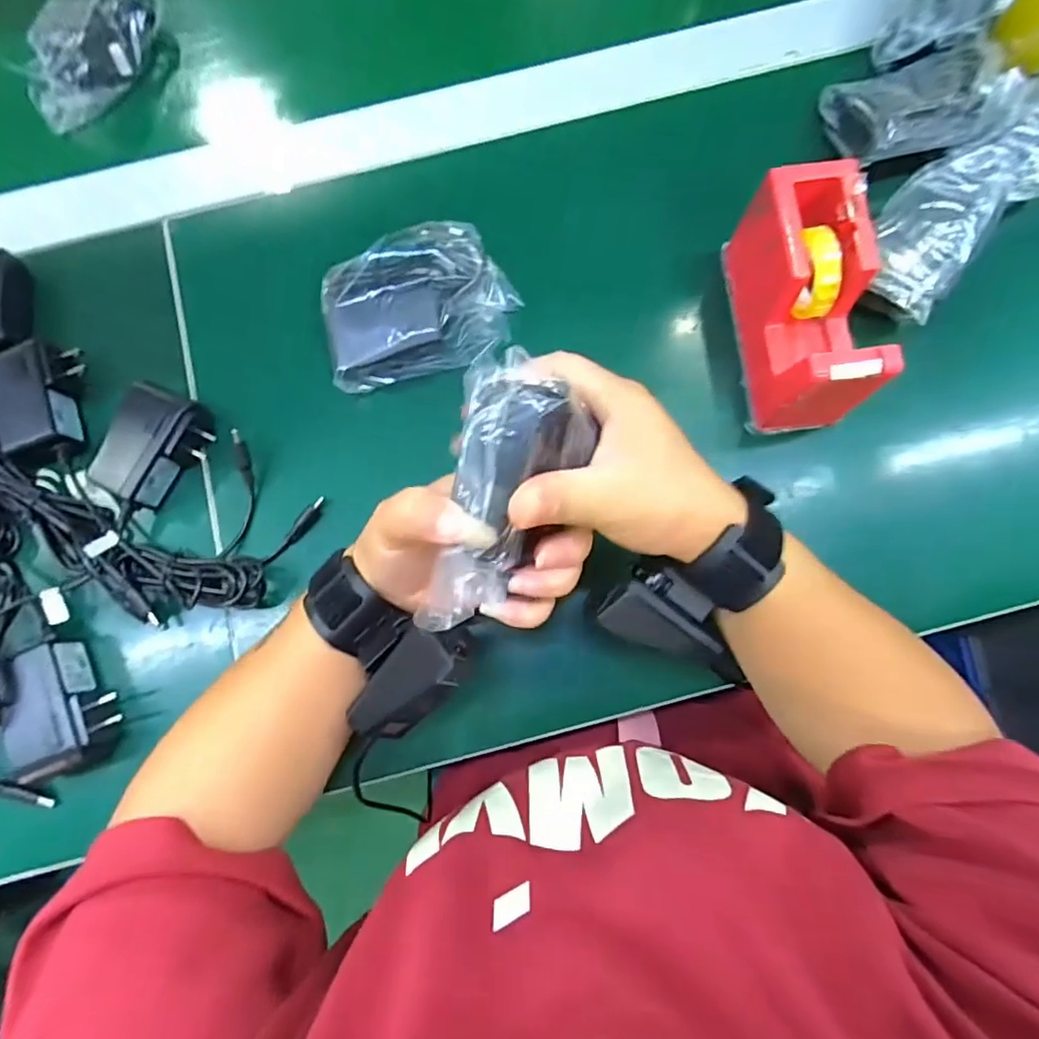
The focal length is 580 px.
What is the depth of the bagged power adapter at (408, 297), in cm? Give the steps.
Opposite edges: (327, 346), (519, 297)
Physical size ≈ 12.4 cm
Apparent size = sqrt((519 - 327)^2 + (346 - 297)^2) = 198 px
Distance from the camera = focal length * physical size / apparent size = 580 * 12.4 / 198 = 36.3 cm
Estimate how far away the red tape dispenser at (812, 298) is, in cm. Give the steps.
Opposite edges: (786, 165), (831, 425)
Physical size ≈ 15.5 cm
Apparent size = sqrt((831 - 786)^2 + (425 - 165)^2) = 264 px
Distance from the camera = focal length * physical size / apparent size = 580 * 15.5 / 264 = 34.1 cm
